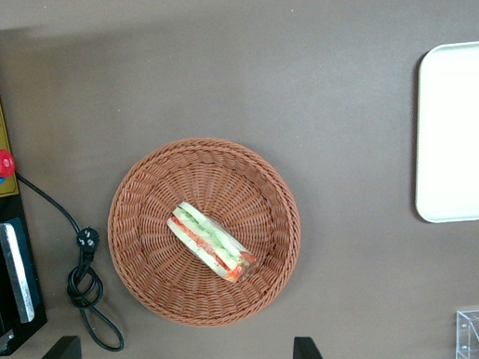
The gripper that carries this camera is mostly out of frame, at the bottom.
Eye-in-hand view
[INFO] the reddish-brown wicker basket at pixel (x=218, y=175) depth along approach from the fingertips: 42 centimetres
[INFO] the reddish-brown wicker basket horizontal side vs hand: right
